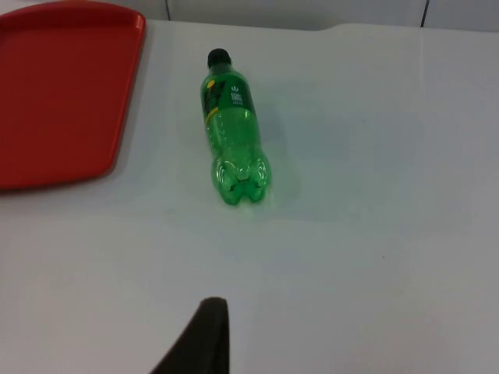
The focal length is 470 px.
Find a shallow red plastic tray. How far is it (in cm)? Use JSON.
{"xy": [70, 54], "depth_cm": 69.6}
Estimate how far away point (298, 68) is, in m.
0.658
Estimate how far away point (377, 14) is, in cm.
71.7
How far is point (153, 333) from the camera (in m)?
0.419
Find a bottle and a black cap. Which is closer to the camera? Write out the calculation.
Bottle: at (239, 167), depth ≈ 47.8 cm
Black cap: at (219, 56), depth ≈ 60.7 cm
Comparison: 47.8 < 60.7
Closer: bottle
